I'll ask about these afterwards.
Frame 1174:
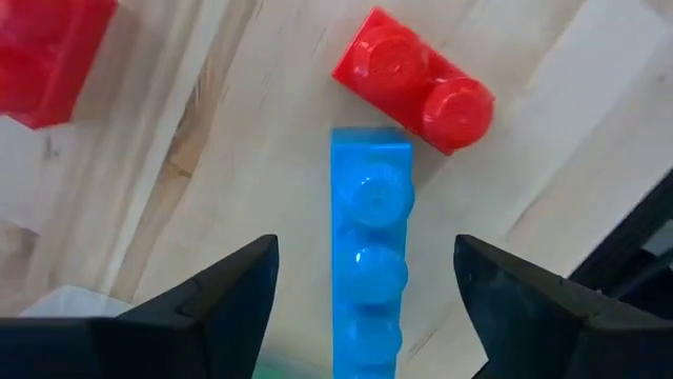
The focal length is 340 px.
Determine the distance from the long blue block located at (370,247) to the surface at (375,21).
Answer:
8.9 cm
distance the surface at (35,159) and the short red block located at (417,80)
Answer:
18.3 cm
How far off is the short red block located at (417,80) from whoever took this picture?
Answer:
12.2 cm
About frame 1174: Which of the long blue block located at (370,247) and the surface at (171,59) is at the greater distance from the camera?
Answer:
the surface at (171,59)
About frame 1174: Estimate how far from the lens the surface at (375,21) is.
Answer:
13.4 cm
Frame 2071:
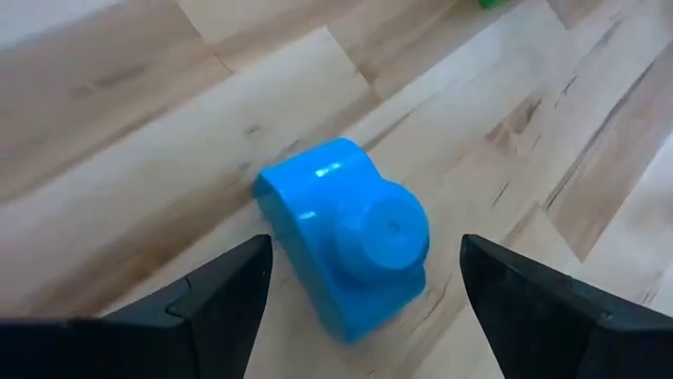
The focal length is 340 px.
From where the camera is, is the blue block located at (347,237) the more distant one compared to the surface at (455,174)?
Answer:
nope
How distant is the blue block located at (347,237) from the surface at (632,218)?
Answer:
21.2 cm
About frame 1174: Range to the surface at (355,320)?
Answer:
14.0 cm
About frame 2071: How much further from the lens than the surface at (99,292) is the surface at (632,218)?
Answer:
9.7 cm
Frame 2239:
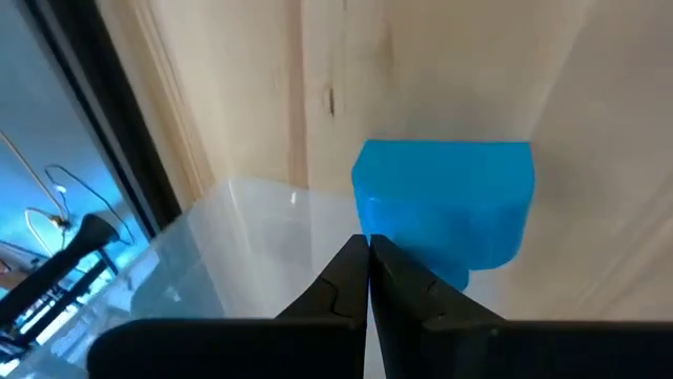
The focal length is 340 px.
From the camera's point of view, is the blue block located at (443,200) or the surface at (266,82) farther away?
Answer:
the surface at (266,82)
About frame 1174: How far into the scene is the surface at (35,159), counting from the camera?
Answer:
16.4 cm
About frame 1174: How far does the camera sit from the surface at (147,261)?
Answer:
18.6 cm
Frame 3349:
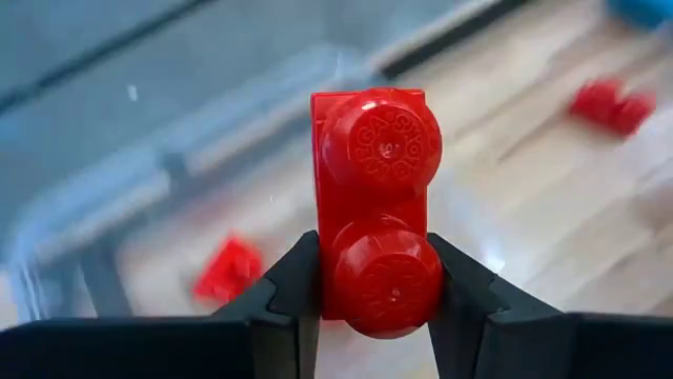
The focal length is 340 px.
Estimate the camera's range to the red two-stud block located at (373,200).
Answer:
9.0 cm
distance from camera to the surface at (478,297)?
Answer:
6.6 cm
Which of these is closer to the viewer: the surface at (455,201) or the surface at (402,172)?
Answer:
the surface at (402,172)
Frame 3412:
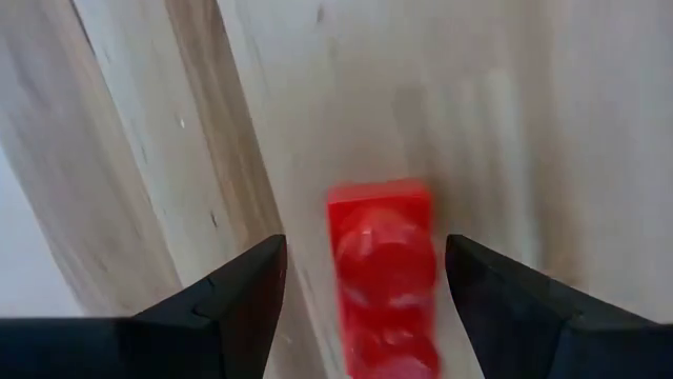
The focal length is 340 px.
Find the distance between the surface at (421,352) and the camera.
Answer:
10.8 cm
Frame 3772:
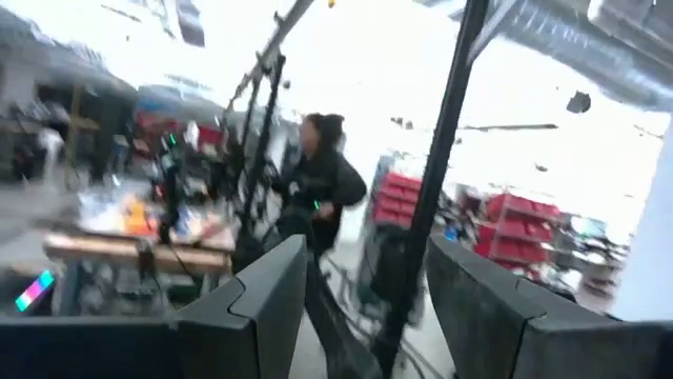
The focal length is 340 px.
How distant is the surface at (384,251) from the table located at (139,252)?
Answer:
135.7 cm
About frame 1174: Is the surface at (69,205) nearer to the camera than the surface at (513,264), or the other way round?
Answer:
the surface at (513,264)
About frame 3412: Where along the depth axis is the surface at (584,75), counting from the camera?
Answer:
11.5 cm
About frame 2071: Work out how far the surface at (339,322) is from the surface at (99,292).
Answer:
7.6 cm
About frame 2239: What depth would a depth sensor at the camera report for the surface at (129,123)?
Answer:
18.1 cm
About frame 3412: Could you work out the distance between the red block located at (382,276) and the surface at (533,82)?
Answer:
8.4 cm
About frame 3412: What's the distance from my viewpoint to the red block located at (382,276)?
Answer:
10.2 cm
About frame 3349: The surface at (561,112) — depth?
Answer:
37.3 cm
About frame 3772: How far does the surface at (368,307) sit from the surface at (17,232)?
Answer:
346.8 cm
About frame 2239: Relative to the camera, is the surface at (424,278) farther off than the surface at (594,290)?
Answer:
nope
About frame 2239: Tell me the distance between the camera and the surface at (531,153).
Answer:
11.9 cm
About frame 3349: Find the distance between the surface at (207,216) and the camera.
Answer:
36.9 cm
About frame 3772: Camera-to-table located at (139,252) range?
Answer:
146.9 cm
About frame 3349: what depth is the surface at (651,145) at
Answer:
35.3 cm
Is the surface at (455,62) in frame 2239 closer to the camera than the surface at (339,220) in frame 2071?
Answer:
nope
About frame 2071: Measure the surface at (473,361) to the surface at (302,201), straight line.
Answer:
11.4 cm
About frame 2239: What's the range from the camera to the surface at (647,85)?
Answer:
10.0 cm
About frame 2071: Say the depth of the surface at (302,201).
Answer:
9.6 cm
